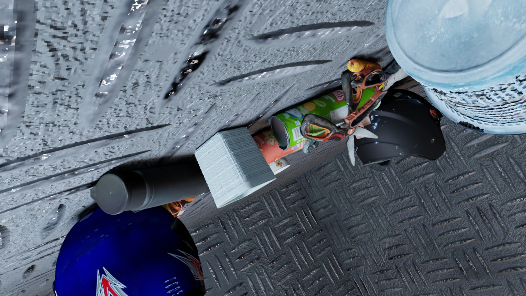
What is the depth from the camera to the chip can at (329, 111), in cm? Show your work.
Opposite edges: (272, 133), (374, 91)
Actual size across the view ≈ 21.9 cm
Size in pixels = √((374 − 272)² + (133 − 91)²) = 110 px
Focal length ≈ 380 px
Depth = focal length × actual size ÷ size in pixels = 380 × 21.9 ÷ 110 = 75.7 cm
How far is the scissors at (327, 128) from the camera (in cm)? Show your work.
Opposite edges: (303, 152), (385, 92)
Actual size across the view ≈ 19.4 cm
Size in pixels = √((385 − 303)² + (152 − 92)²) = 102 px
Depth = focal length × actual size ÷ size in pixels = 380 × 19.4 ÷ 102 = 72.3 cm
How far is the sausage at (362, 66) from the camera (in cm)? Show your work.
Opposite edges: (346, 64), (381, 69)
Actual size across the view ≈ 6.2 cm
Size in pixels = √((381 − 346)² + (69 − 64)²) = 35 px
Depth = focal length × actual size ÷ size in pixels = 380 × 6.2 ÷ 35 = 67.3 cm
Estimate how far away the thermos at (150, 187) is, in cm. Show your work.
Opposite edges: (91, 197), (203, 177)
Actual size across the view ≈ 19.5 cm
Size in pixels = √((203 − 91)² + (197 − 177)²) = 114 px
Depth = focal length × actual size ÷ size in pixels = 380 × 19.5 ÷ 114 = 65.0 cm
